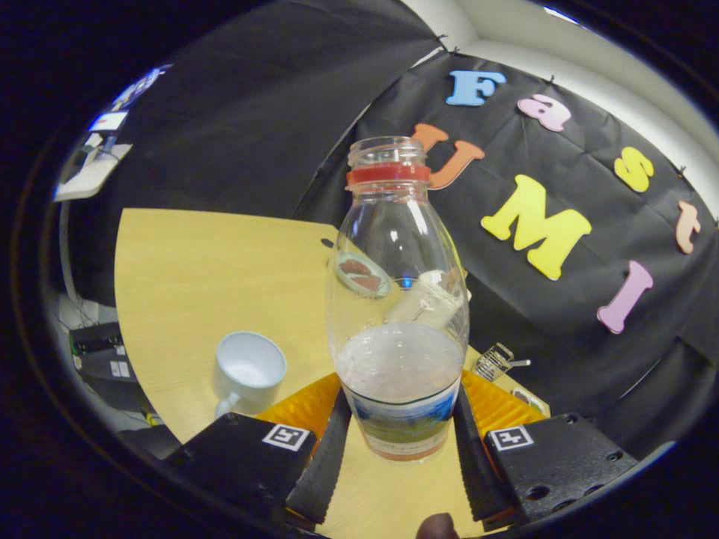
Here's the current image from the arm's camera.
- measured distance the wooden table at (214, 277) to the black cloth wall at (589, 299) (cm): 108
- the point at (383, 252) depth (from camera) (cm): 8
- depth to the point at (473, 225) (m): 0.78
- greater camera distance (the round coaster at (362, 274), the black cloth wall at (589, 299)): black cloth wall
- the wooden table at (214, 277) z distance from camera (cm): 46
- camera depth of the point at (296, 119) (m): 0.83
